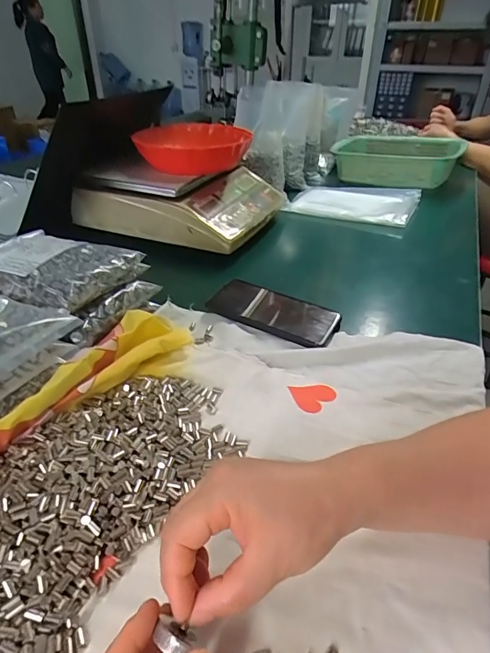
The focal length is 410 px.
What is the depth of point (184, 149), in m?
0.717
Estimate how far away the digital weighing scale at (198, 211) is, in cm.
78.9
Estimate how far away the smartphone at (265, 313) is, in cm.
52.2
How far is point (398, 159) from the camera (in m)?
0.977
